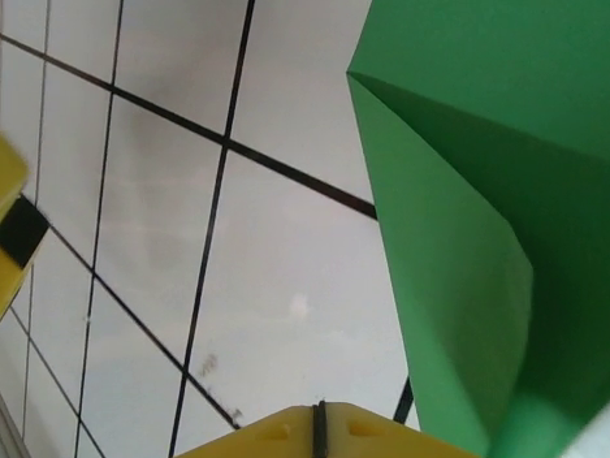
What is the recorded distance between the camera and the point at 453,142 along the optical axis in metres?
0.121

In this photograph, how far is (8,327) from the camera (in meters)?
0.424

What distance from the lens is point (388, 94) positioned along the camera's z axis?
134mm

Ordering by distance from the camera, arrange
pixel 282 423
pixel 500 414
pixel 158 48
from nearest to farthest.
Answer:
pixel 282 423
pixel 500 414
pixel 158 48

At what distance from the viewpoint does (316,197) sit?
157 mm

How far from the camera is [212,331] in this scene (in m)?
0.202

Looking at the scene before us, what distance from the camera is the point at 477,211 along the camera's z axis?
10.8 centimetres

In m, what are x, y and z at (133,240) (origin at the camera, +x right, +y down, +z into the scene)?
(-0.083, 0.005, 0.248)

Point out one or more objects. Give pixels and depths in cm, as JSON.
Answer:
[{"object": "paper", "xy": [544, 159], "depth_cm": 10.6}]

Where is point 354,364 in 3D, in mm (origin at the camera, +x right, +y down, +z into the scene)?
(14, 40, 149)

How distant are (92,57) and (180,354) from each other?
16.1cm

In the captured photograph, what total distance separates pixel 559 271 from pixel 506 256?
0.013 m

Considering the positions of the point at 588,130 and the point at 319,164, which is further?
the point at 319,164

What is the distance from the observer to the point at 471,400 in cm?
11.2

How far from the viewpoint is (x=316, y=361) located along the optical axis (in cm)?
16.0

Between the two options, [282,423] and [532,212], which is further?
[532,212]

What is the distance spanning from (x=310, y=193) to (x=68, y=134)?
204 mm
